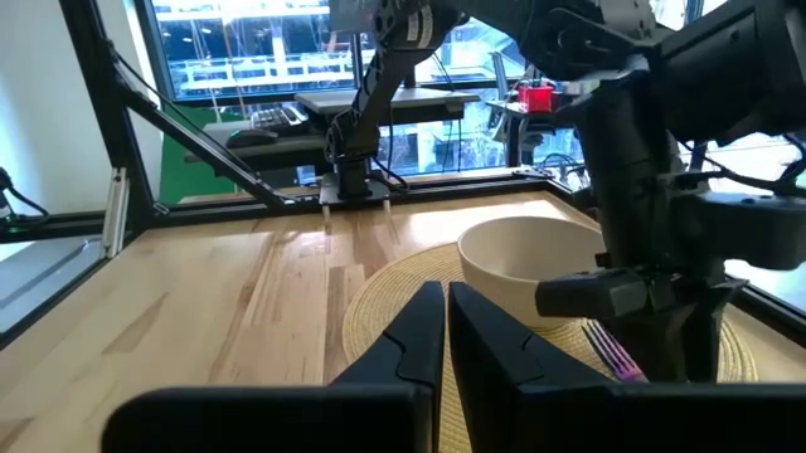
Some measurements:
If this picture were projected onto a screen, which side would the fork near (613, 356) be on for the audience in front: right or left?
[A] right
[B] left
A
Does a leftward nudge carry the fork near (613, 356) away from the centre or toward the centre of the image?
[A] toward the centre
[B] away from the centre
A
